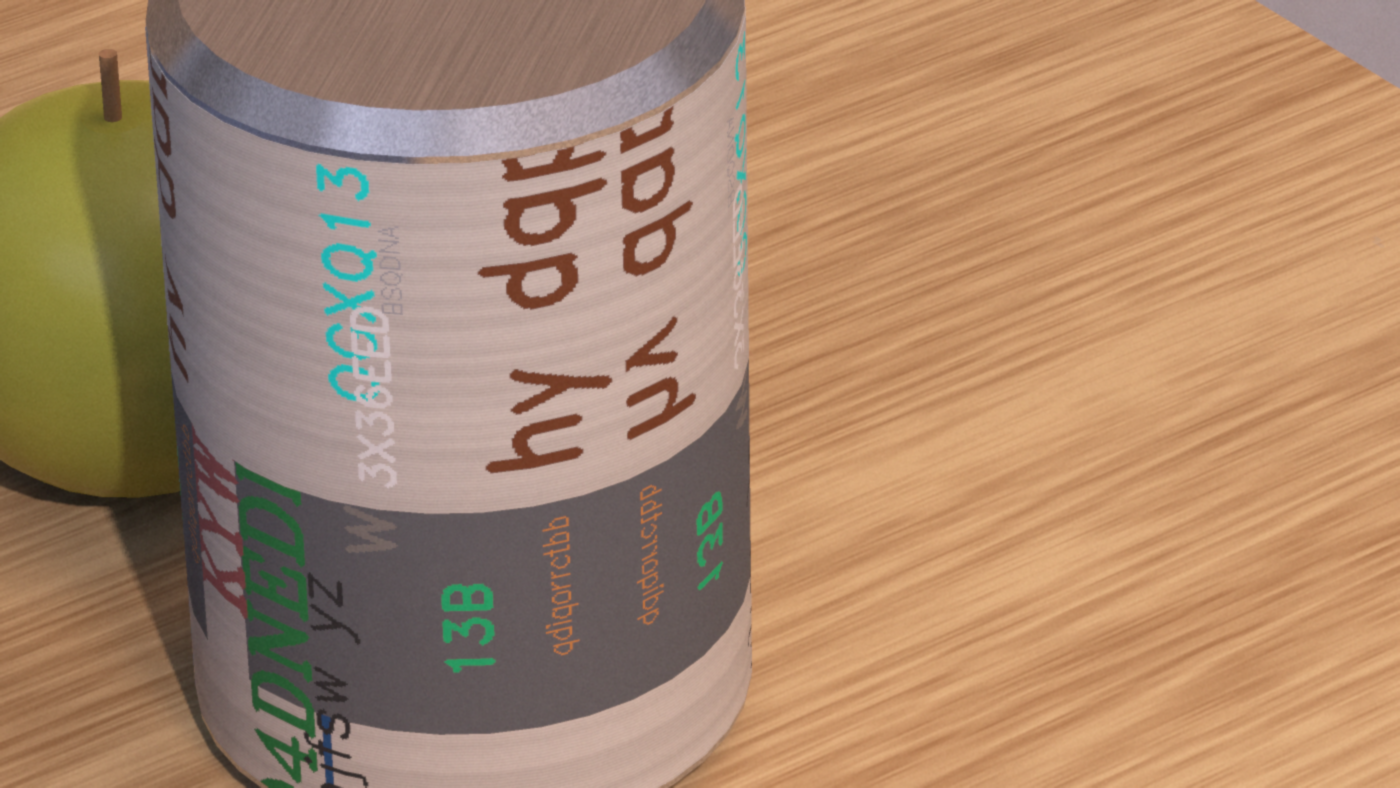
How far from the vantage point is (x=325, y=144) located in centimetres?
67.5

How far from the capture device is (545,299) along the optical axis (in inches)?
27.01

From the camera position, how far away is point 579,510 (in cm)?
70.5

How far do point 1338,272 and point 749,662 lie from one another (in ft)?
0.458

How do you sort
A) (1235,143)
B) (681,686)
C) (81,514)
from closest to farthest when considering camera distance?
(681,686), (81,514), (1235,143)

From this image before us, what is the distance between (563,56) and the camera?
0.684 m

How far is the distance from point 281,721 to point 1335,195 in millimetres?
215

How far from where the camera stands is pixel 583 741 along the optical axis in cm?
72.4

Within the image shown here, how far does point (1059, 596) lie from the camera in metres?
0.779

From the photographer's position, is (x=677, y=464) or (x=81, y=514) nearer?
(x=677, y=464)

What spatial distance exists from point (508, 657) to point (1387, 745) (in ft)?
0.396

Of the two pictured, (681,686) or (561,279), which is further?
(681,686)

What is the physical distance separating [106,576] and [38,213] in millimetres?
53

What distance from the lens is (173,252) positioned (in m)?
0.707

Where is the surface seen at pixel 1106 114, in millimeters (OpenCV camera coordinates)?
(63, -43, 886)

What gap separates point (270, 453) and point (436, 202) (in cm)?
4.7

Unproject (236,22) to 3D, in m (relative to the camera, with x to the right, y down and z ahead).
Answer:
(-0.056, -0.045, 0.692)

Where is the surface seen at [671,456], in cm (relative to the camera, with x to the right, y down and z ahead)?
(-0.4, 0.8, 71.0)

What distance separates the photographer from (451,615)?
0.709 metres

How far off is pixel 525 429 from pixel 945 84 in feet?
0.704

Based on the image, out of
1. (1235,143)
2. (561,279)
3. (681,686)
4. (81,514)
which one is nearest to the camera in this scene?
(561,279)

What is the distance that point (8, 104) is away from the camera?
0.893 meters

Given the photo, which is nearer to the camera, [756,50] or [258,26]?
[258,26]
